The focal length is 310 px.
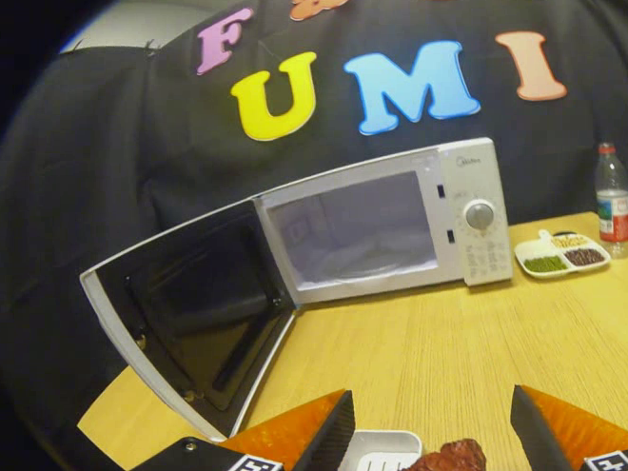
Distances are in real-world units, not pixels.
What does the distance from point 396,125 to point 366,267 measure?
0.500 metres

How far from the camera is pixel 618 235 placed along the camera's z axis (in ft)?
0.992

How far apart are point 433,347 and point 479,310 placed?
0.093 m

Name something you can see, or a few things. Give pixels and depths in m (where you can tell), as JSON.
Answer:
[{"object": "white divided dish", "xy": [561, 254], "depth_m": 0.383}, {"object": "white microwave", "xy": [387, 222], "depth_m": 0.496}, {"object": "plastic water bottle", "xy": [613, 200]}]

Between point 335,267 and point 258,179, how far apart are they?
0.543m

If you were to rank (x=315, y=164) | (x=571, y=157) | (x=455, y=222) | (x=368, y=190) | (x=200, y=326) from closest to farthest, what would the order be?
(x=200, y=326), (x=455, y=222), (x=368, y=190), (x=571, y=157), (x=315, y=164)

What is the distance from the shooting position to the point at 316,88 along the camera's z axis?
2.802 feet

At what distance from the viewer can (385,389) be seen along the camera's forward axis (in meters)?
0.282

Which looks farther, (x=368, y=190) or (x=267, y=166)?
(x=267, y=166)

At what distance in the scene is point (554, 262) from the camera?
37.4 cm

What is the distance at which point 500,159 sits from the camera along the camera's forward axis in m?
0.697

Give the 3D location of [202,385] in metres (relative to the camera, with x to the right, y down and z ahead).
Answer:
(-0.133, 0.165, 0.278)

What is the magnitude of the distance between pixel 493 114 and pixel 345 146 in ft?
1.374

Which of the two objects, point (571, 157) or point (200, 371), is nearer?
point (200, 371)

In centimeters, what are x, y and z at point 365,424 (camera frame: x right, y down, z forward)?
(3.3, 20.4, 24.4)

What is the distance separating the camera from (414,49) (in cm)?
71.5

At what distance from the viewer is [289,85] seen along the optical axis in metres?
0.882

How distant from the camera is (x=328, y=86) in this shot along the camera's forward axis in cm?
83.7
